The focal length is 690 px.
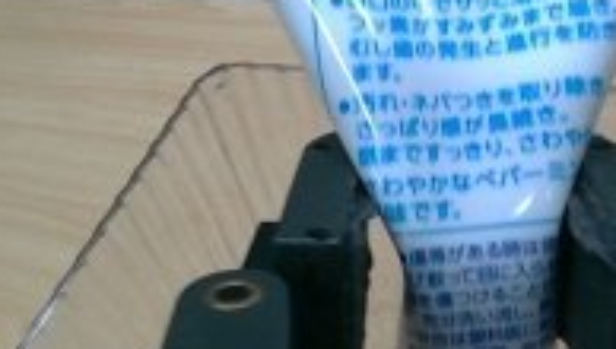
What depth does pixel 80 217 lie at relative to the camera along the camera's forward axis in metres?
0.31

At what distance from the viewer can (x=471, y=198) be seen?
8.4 centimetres

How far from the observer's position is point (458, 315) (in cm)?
8.7

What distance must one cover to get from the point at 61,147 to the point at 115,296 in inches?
8.39

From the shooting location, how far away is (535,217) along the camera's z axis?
0.274 feet

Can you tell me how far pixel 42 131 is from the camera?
0.36 metres

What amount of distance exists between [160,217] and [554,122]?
0.11 m

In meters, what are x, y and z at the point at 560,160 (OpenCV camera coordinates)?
(0.031, -0.002, 0.082)

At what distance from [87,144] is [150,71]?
0.06 m

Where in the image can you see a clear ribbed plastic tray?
(157, 188)

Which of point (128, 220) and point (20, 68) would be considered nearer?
point (128, 220)

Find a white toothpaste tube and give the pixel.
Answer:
[465,77]

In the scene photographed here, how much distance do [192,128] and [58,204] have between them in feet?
0.55

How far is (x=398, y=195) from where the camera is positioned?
0.09 meters

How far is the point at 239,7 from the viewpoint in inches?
17.02

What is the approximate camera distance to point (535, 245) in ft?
0.28

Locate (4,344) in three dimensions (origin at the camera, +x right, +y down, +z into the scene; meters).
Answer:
(-0.106, 0.060, 0.263)
